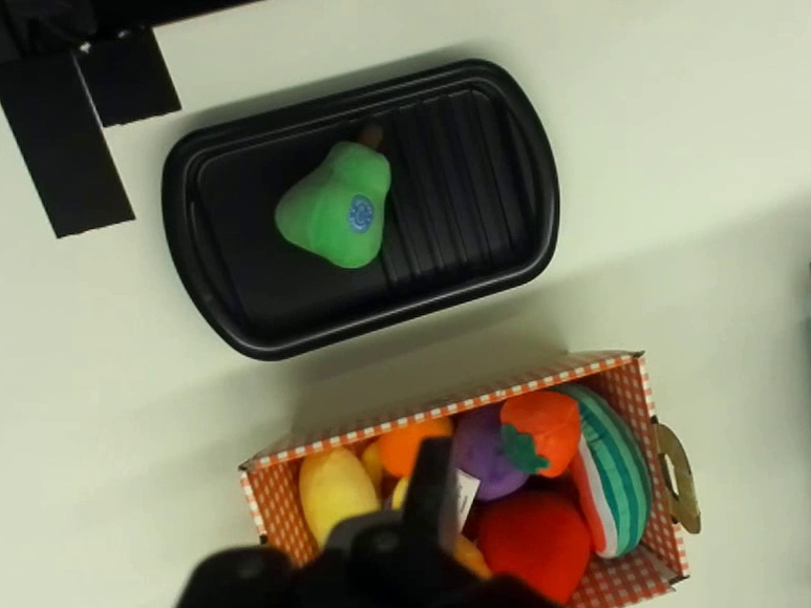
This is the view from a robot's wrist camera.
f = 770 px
A gripper closing on the green pear located at (336, 207) needs an opening of about 7.7 cm.
In camera coordinates, the basket located at (425, 413) has a depth of 48.4 cm.
The real-world width of the black tray located at (467, 182) is close to 15.7 cm.
Measured point to point, the green pear located at (336, 207) and the black tray located at (467, 182) are 10.9 cm apart.
Measured end to end, the black tray located at (467, 182) is approximately 26.0 cm.
